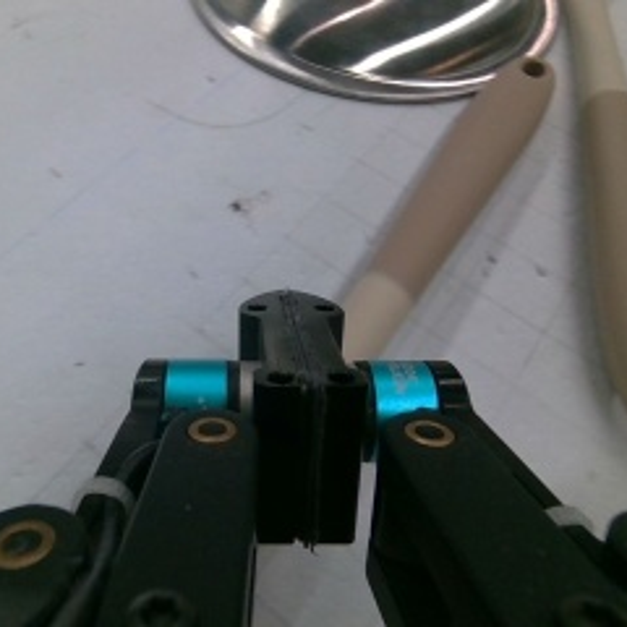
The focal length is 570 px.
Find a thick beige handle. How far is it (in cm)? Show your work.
Pixel: (489, 137)
Endpoints: (415, 189), (469, 226)
Size in pixels = √((469 − 415)² + (226 − 189)²) = 65 px
True size ≈ 1.9 cm
Depth = focal length × true size / size in pixels = 570 × 1.9 / 65 = 16.7 cm
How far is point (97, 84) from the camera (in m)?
0.196
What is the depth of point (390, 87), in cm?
19.5
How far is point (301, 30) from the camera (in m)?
0.207
